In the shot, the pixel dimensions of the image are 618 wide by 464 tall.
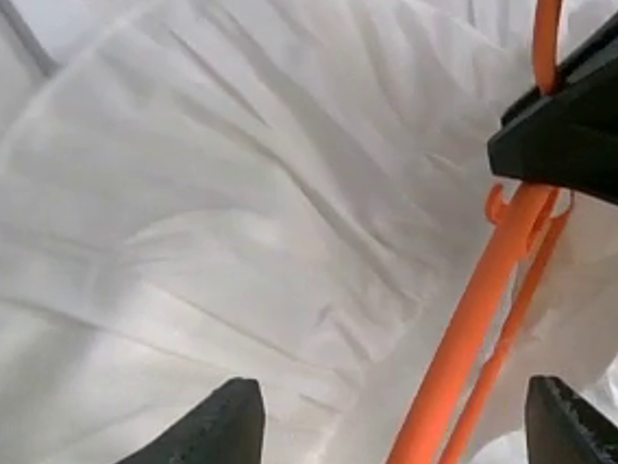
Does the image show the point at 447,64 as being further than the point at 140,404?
Yes

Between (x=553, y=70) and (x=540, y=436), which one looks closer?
(x=540, y=436)

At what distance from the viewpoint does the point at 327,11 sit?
48.1 cm

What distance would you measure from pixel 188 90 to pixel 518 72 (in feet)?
0.61

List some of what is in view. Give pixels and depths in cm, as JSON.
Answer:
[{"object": "pleated skirt", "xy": [179, 227], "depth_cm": 40.4}]

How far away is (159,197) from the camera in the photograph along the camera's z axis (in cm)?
40.8

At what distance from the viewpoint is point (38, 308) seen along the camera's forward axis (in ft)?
1.22

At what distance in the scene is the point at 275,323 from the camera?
0.40m

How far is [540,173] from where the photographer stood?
266 mm

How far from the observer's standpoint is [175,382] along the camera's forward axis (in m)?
0.37

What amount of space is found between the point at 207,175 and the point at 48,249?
81mm

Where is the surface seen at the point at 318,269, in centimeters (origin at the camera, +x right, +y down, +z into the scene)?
(0.5, 1.8, 41.4)

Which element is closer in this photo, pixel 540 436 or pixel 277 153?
pixel 540 436

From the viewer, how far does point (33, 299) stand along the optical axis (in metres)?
0.37

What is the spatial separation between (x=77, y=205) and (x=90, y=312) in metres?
0.05

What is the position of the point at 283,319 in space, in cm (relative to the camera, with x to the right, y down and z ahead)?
(-1.1, 4.1, 39.8)

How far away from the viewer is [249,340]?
39.0 centimetres

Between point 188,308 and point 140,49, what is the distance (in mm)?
136
